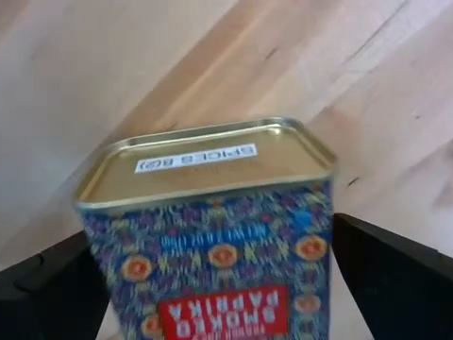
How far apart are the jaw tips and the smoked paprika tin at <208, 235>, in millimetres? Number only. 37
